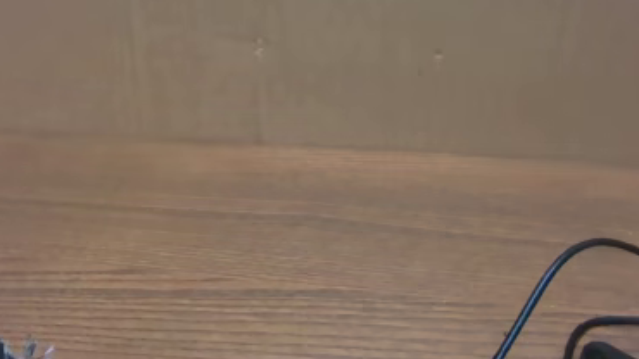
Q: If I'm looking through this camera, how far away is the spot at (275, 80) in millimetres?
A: About 627 mm.
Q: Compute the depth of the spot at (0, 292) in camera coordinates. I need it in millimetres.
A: About 414 mm.
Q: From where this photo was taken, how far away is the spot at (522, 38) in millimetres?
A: About 569 mm.
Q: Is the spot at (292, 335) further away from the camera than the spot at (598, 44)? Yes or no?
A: No.
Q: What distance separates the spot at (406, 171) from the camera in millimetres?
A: About 591 mm.
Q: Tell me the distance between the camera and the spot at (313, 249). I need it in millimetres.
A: About 465 mm.
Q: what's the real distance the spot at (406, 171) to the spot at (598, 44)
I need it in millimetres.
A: About 228 mm.
